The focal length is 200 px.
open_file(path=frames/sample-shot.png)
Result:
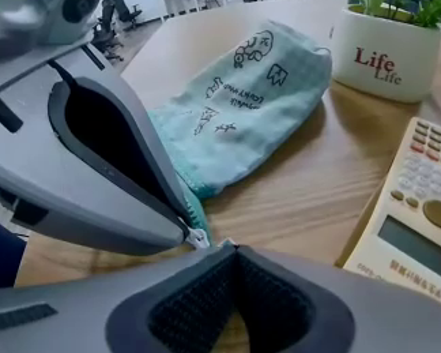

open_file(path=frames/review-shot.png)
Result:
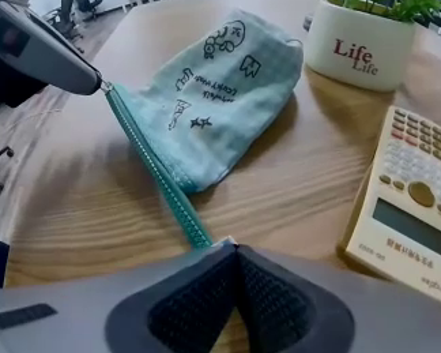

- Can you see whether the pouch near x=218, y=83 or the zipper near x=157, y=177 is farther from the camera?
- The pouch.
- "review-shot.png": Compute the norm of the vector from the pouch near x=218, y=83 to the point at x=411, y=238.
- 0.172 m.
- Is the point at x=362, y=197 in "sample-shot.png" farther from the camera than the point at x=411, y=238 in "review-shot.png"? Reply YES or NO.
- YES.
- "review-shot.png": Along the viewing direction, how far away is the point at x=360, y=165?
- 0.130 m.
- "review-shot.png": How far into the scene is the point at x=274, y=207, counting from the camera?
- 0.124 m.
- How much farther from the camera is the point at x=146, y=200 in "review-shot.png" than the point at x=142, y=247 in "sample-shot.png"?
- 0.049 m.
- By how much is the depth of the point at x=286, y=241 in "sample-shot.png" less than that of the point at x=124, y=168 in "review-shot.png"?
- 0.044 m.
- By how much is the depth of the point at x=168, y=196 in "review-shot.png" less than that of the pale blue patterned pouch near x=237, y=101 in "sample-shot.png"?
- 0.043 m.
